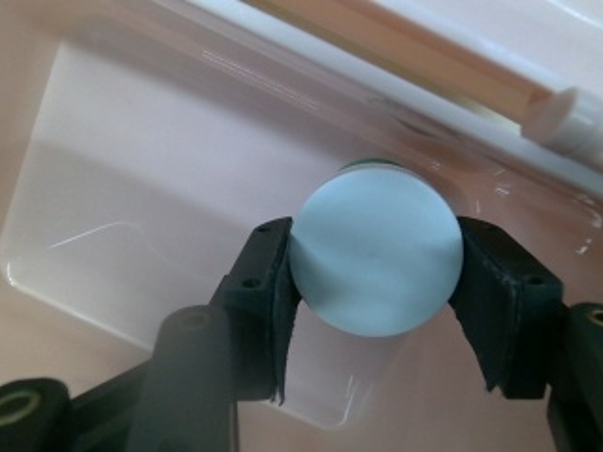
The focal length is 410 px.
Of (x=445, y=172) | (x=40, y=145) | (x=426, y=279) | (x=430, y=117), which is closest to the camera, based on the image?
(x=430, y=117)

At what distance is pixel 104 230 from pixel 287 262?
0.489 ft

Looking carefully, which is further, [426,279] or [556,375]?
[426,279]

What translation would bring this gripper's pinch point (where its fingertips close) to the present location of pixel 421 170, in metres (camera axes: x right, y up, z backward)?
(0.035, 0.031, -0.069)

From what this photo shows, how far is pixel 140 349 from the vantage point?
0.713ft

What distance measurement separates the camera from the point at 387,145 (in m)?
0.180

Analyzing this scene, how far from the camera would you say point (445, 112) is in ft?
0.192

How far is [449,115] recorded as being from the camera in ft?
0.193

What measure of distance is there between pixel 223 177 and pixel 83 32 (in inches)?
3.45

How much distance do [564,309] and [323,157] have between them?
0.132 m

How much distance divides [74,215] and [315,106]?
0.129 meters

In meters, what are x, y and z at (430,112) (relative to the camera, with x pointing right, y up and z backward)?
(0.019, 0.017, -0.059)

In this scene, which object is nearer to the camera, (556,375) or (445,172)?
(556,375)

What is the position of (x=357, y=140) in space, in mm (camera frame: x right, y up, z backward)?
(25, 38, -182)

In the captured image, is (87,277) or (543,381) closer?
(543,381)

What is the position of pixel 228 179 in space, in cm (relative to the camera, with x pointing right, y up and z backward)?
(-3.3, 2.1, -19.4)

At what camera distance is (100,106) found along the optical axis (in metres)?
0.195

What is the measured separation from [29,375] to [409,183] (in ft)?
0.597

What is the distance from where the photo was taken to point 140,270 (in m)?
0.210

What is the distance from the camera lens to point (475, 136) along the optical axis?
5.9 cm

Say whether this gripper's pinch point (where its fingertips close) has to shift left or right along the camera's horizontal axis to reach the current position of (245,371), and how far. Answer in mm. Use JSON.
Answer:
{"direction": "left", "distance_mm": 29}

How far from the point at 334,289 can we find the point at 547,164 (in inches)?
1.97

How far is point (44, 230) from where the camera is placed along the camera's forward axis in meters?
0.213

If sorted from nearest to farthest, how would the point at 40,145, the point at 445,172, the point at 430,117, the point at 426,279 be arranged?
1. the point at 430,117
2. the point at 426,279
3. the point at 445,172
4. the point at 40,145

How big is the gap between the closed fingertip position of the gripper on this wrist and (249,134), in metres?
0.100

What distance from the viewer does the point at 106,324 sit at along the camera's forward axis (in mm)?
219

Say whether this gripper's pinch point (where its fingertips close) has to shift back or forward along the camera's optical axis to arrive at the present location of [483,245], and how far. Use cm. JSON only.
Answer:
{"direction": "back", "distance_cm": 2.9}
